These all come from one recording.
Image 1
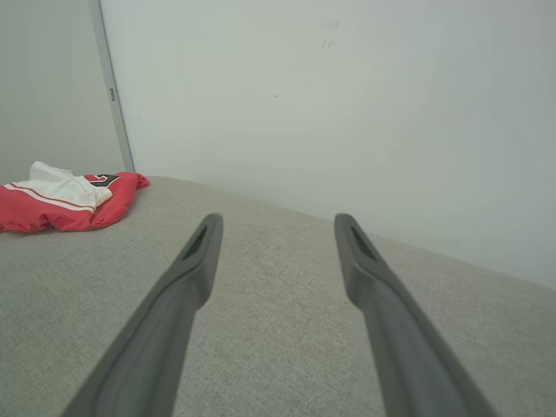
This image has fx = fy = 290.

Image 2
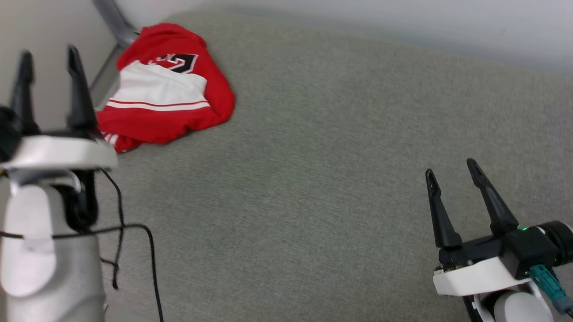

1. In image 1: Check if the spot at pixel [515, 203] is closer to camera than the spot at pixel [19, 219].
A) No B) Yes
A
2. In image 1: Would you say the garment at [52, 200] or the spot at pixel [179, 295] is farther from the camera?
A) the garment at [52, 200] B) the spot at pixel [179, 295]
A
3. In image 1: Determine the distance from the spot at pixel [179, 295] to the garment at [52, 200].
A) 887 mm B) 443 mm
B
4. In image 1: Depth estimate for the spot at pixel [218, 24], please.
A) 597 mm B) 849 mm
A
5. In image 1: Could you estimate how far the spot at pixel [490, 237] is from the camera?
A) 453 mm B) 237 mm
A
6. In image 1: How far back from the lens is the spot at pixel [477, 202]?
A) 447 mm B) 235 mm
A
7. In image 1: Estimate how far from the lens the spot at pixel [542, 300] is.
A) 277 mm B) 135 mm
A
